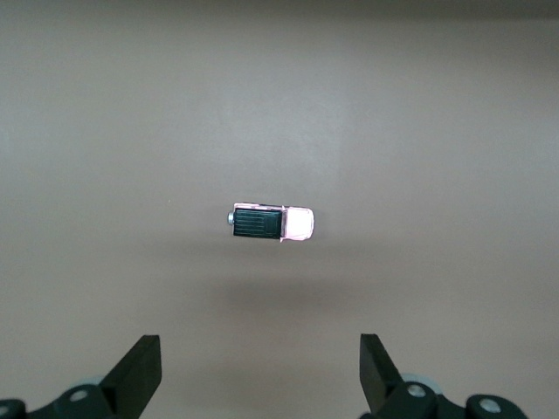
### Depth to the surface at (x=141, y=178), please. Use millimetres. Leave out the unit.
548

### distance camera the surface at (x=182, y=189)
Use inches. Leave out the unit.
21.6

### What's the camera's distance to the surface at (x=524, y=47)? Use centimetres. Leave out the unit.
52.8

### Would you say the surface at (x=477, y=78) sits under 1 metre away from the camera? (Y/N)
Y

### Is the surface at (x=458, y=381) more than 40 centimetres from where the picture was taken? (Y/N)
Y

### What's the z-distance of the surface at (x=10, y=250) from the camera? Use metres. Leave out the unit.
0.558

